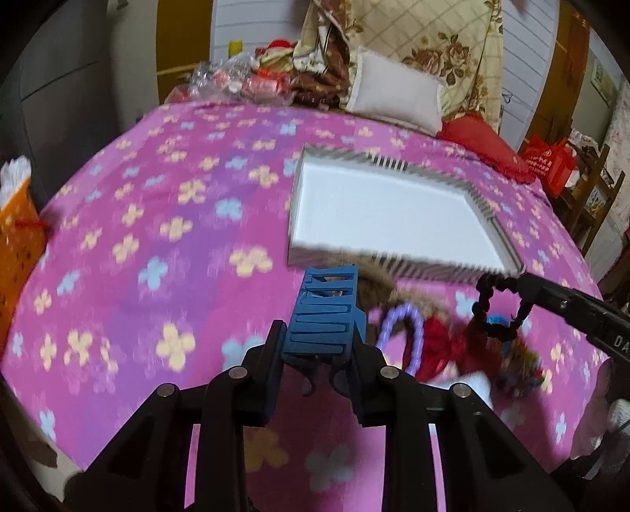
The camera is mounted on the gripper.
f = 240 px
Operator: Work out how far the spot at (363, 386) is from the pink flowered bedspread located at (157, 220).
Robot: Around 310mm
Operator: Please report the distance between the lens and the pink flowered bedspread located at (157, 220).
Robot: Around 265mm
Operator: Can you tell me whether the spot at (363, 281) or the spot at (363, 386) is closer to the camera?
Robot: The spot at (363, 386)
Operator: How far is the spot at (384, 139) from me, looking through this camera?
Robot: Around 523mm
Operator: what is distance of the spot at (309, 148) to the camera
Robot: Around 359mm
Operator: need distance the spot at (364, 129) to the spot at (155, 97)
Robot: Around 1253mm
